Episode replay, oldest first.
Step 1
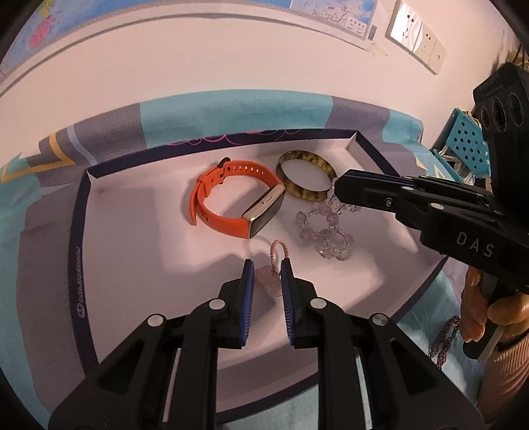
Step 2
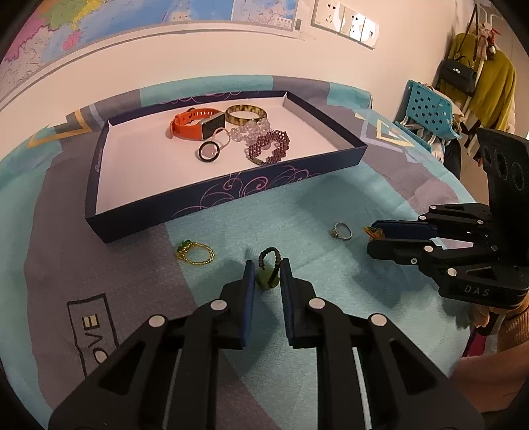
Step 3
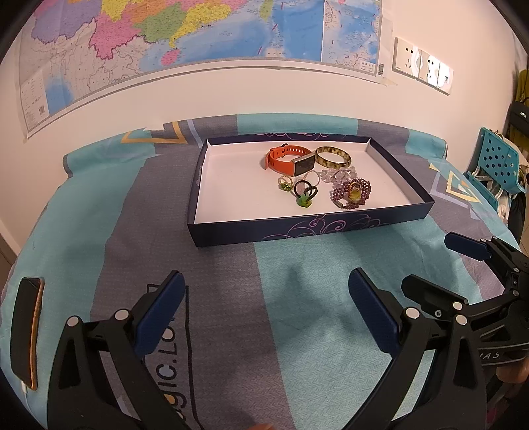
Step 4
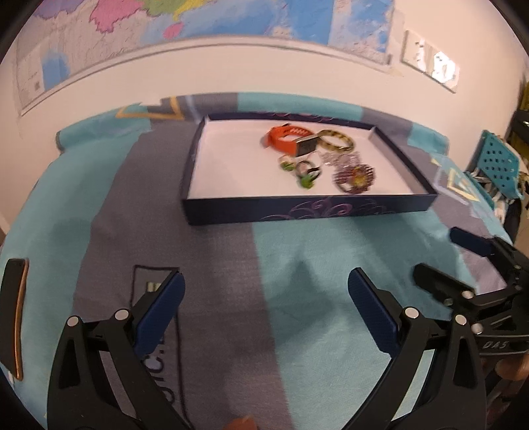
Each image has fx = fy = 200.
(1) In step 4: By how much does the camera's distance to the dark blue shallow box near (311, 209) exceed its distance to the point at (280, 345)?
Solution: The gap is 2.5 inches.
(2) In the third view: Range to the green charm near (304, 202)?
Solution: The green charm near (304, 202) sits about 8.9 inches away.
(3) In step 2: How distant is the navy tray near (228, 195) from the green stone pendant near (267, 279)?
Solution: That's roughly 3.0 inches.
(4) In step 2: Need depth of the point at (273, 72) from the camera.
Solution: Somewhere near 13.7 inches.
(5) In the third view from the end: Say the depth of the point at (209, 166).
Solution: Somewhere near 7.7 inches.
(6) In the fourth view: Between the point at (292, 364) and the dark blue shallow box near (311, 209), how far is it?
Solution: Straight line: 5.0 inches.
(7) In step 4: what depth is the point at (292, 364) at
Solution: That's 4.1 inches.
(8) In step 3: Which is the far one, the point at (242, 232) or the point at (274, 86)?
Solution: The point at (274, 86).
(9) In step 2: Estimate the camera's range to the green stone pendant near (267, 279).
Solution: Looks like 5.0 inches.
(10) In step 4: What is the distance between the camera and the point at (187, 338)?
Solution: That's 4.3 inches.
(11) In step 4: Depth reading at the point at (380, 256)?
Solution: Around 6.5 inches.
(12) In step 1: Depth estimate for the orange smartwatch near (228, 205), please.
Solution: About 6.2 inches from the camera.
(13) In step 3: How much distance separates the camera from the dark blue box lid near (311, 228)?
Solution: Approximately 7.5 inches.
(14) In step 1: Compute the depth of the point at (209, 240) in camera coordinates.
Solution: 5.4 inches from the camera.
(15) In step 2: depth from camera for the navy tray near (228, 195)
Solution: Approximately 6.5 inches.
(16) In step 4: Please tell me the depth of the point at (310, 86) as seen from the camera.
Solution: It's about 12.9 inches away.
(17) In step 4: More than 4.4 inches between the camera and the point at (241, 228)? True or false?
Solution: true
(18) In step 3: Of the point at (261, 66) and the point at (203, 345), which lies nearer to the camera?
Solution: That would be the point at (203, 345).
